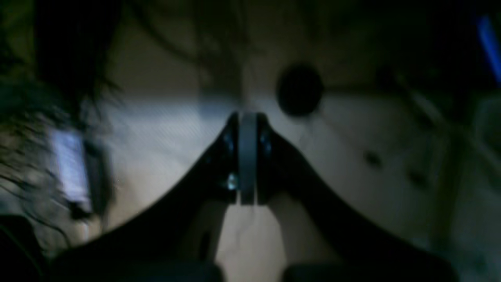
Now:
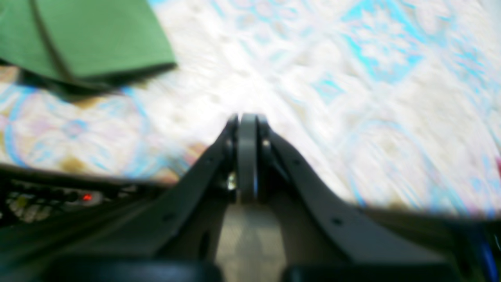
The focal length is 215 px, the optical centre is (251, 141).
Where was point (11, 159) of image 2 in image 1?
out of view
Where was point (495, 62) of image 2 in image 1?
out of view
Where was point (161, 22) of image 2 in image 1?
out of view
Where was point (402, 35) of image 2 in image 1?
out of view
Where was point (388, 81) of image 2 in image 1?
out of view
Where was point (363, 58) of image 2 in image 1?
out of view
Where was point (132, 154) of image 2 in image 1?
out of view
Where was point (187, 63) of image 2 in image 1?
out of view
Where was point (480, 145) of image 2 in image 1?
out of view
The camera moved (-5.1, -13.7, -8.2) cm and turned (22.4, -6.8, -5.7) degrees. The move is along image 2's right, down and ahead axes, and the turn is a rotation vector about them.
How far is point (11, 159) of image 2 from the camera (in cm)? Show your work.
Match in image 1: out of view, so can't triangulate
Depth ≈ 14.0 cm
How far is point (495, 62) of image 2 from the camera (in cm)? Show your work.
Match in image 1: out of view, so can't triangulate
Depth ≈ 24.6 cm
